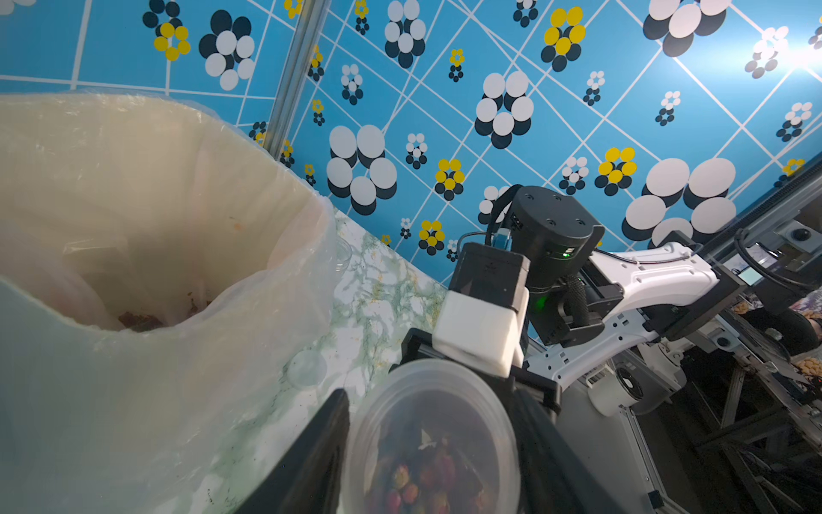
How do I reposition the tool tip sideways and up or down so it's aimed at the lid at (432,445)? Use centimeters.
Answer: Move 0.2 centimeters to the right and 1.4 centimeters down.
